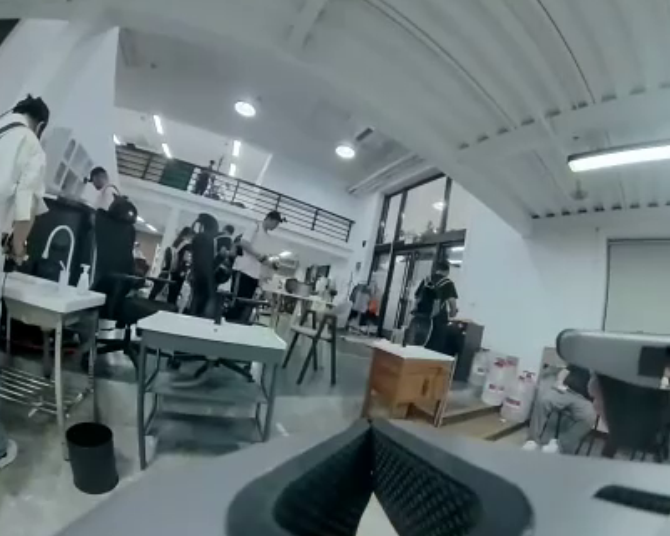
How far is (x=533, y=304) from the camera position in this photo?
291.4 centimetres

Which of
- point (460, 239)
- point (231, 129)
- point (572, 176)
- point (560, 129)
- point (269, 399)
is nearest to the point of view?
point (269, 399)

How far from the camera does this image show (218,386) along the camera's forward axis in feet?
4.37

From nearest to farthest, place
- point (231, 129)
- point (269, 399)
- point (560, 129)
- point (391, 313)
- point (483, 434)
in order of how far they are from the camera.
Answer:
point (269, 399), point (560, 129), point (483, 434), point (391, 313), point (231, 129)

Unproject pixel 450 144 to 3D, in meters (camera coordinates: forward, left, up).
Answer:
(2.322, -1.159, 1.307)

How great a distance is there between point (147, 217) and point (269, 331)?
757.3 cm

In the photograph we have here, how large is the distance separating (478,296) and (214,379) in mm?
3999

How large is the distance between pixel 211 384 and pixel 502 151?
2943mm

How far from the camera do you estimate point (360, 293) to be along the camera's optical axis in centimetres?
667.5

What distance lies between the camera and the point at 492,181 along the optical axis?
2.67 meters

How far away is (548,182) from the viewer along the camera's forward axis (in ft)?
7.50

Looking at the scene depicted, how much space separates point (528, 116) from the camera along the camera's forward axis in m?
1.63

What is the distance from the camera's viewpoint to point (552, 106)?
140.0 centimetres

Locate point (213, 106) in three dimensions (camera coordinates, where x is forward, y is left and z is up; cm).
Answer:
(602.3, 335.3, 439.1)

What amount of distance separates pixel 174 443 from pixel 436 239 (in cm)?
550.1

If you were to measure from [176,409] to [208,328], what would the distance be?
25.32 inches

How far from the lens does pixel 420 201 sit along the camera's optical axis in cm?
630.8

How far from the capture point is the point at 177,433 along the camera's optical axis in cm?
110.5

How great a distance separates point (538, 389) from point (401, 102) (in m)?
3.35

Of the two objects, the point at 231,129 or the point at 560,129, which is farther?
the point at 231,129

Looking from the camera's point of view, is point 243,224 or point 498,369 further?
point 243,224

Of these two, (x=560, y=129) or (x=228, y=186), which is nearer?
(x=560, y=129)

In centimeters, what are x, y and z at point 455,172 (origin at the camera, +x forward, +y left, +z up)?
(244.9, -126.5, 104.8)
